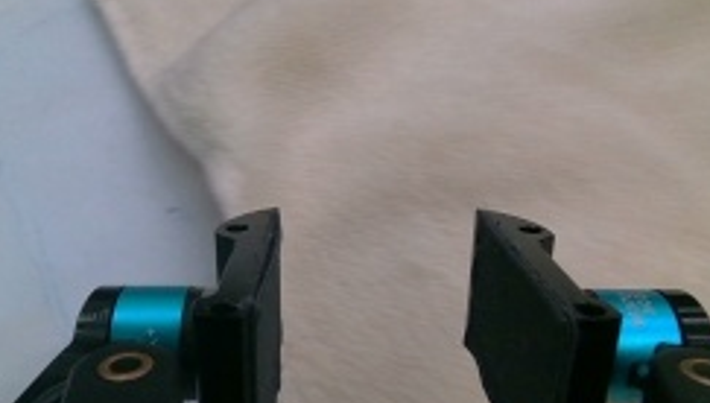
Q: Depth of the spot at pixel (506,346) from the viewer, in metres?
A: 0.091 m
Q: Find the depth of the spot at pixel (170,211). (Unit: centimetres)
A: 16.1 cm
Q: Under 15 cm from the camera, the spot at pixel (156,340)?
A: yep
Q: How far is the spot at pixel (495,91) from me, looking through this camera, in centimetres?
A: 19.3 cm
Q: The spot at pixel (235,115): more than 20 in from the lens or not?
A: nope
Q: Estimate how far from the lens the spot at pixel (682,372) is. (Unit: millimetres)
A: 69 mm
